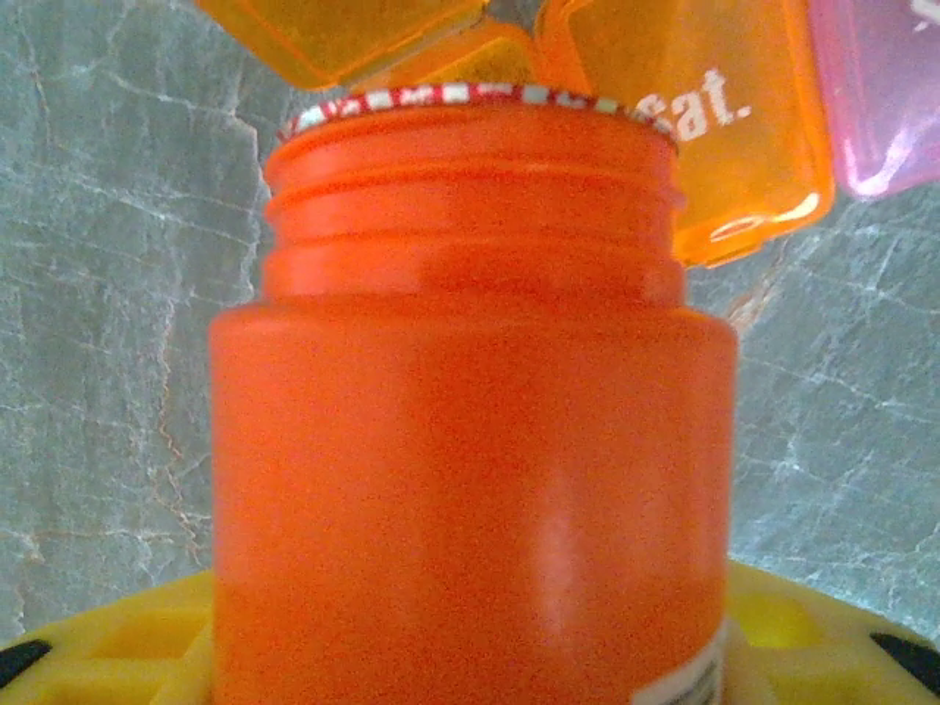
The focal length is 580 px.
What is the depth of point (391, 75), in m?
0.072
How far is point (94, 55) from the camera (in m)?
0.097
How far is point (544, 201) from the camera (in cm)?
5.1
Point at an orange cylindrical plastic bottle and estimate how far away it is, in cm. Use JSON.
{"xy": [475, 395], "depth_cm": 4.7}
